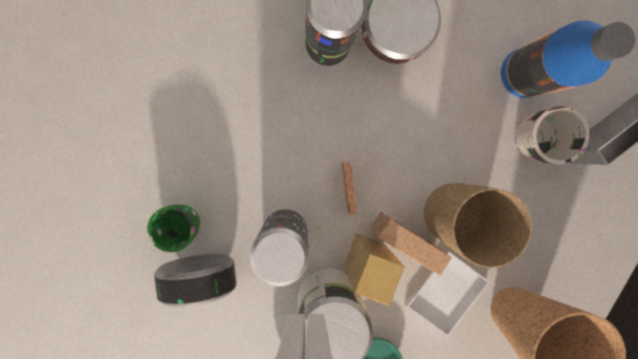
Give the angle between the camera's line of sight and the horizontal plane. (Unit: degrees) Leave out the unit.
86
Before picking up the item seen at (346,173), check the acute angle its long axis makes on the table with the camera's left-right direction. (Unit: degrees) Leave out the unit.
83
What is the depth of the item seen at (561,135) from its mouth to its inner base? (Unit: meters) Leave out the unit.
0.05
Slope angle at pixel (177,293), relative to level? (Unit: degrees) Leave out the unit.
12
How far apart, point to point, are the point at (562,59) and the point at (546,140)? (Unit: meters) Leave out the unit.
0.14
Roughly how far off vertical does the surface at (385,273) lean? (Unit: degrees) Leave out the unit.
90
